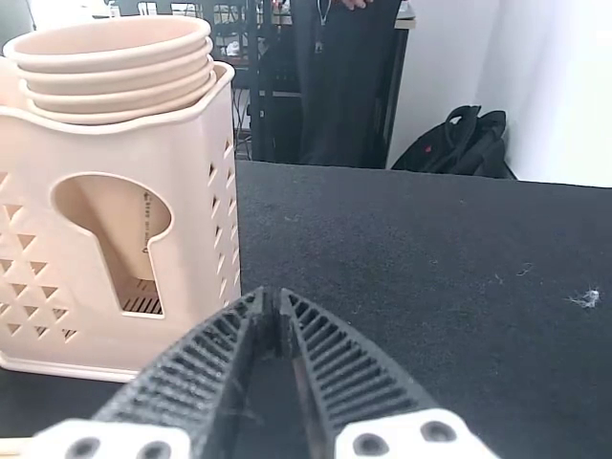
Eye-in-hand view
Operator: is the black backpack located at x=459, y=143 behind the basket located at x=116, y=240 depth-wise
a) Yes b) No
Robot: a
